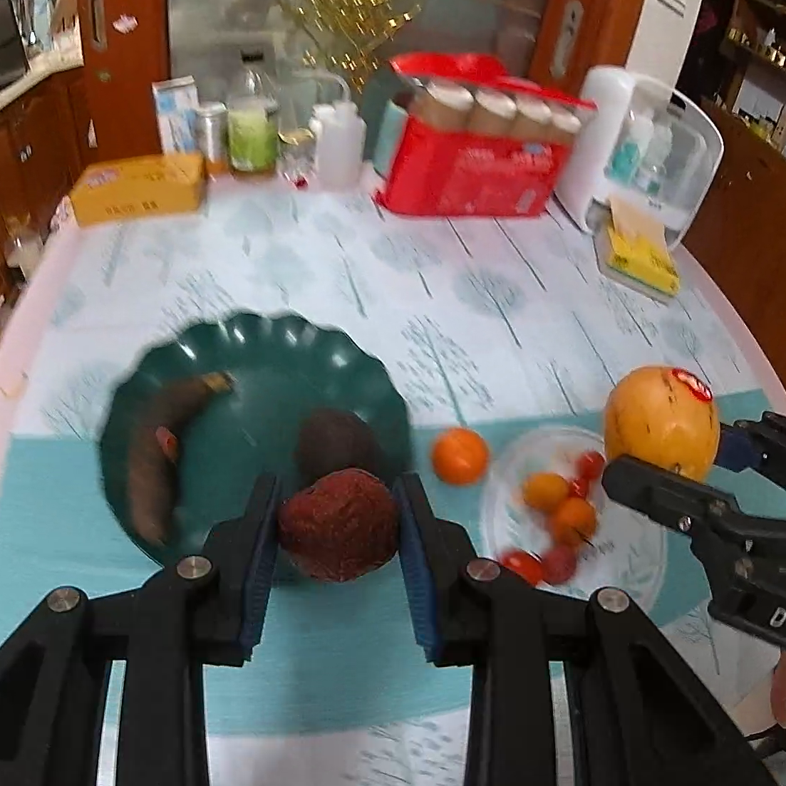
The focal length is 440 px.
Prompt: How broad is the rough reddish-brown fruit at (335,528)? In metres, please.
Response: 0.031 metres.

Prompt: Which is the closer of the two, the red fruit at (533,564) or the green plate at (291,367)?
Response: The red fruit.

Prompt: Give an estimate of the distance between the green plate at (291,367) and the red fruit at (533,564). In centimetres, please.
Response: 25.3 centimetres.

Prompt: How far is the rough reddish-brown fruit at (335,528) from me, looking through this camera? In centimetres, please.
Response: 10.2 centimetres.

